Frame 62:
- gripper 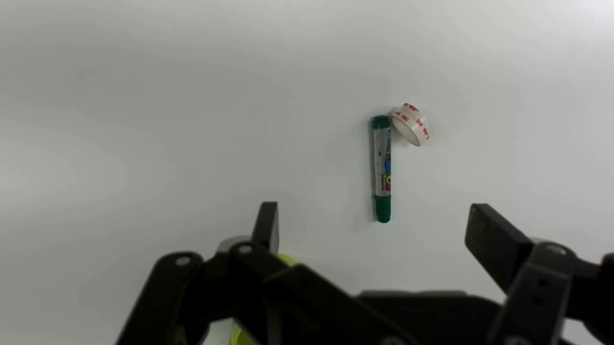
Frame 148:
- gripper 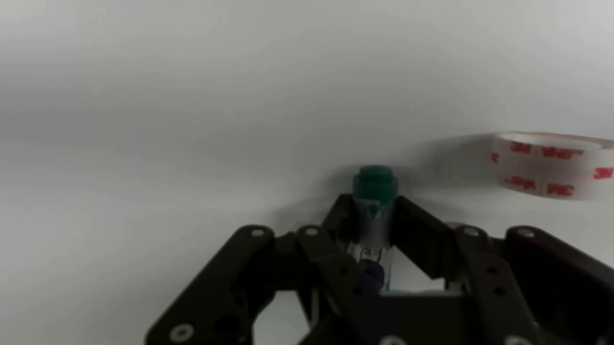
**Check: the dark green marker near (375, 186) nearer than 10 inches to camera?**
yes

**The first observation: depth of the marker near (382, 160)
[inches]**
14.6 inches

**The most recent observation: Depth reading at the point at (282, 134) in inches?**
6.3 inches

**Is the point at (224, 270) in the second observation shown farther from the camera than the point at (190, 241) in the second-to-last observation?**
no

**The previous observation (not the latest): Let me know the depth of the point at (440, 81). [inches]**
15.0 inches

